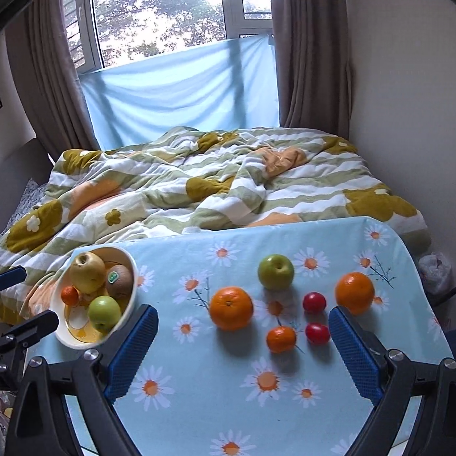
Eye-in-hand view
[request] Which of the kiwi at pixel (118, 277) or the green apple at pixel (276, 272) would come nearer the other if slid leftward in the camera's view?
[reply] the green apple
[request] Turn this picture upside down. Is the kiwi at pixel (118, 277) then on the right or left of the green apple at pixel (276, 272)?
[reply] right
